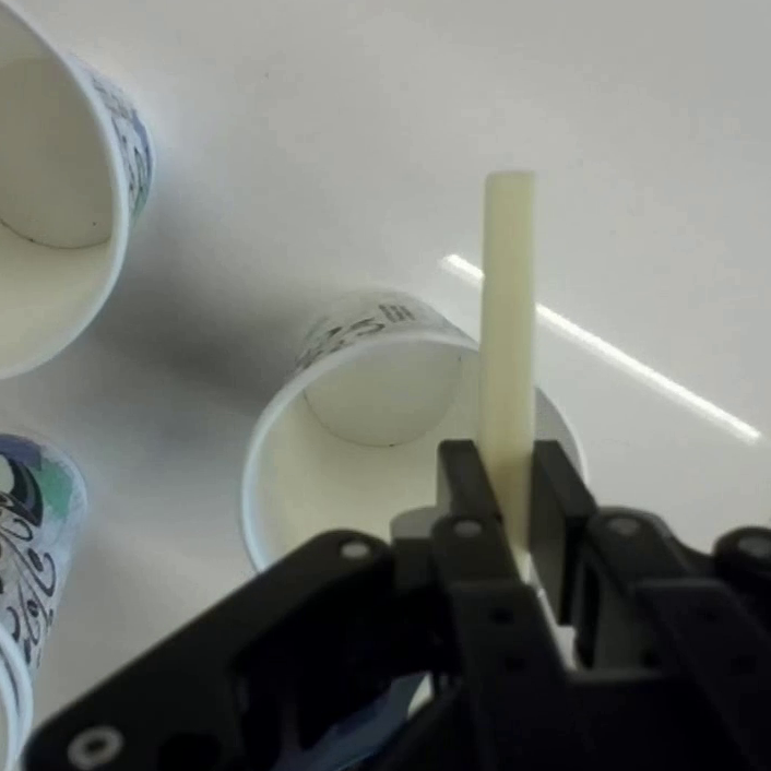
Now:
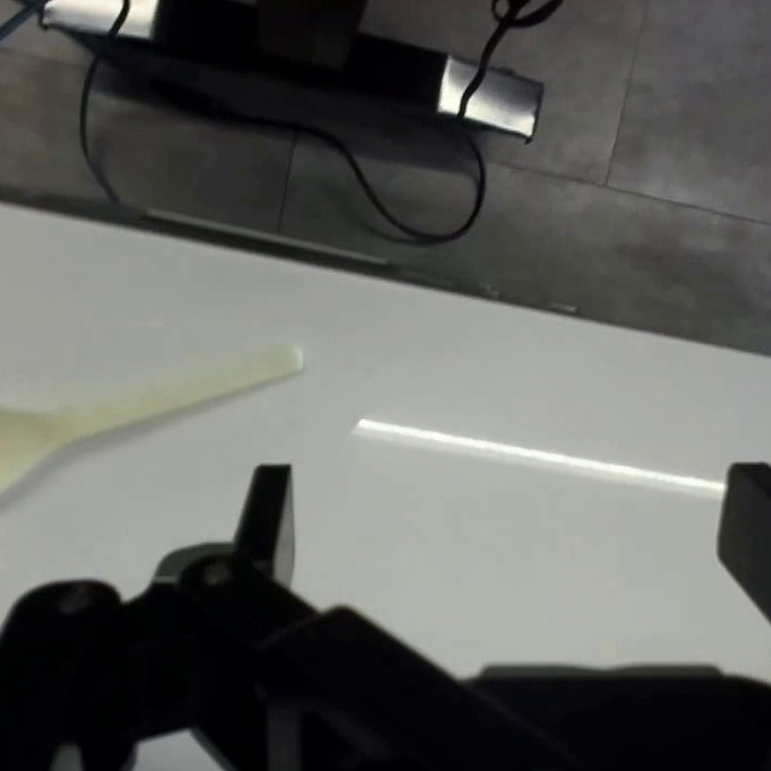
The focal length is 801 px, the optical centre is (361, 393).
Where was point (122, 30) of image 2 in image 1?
out of view
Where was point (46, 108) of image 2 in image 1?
out of view
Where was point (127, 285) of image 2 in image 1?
out of view
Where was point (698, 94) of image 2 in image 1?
out of view
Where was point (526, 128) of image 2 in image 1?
out of view
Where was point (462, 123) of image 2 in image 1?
out of view
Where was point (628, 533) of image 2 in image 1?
out of view
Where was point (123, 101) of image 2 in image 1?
out of view
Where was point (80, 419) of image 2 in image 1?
out of view
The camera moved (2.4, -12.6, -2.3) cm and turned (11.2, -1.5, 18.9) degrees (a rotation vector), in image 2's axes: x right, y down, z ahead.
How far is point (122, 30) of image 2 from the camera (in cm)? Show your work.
Same point in image 1: out of view, so can't triangulate
Estimated depth ≈ 98.6 cm
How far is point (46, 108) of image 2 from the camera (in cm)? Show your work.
Same point in image 1: out of view, so can't triangulate
Estimated depth ≈ 110.0 cm
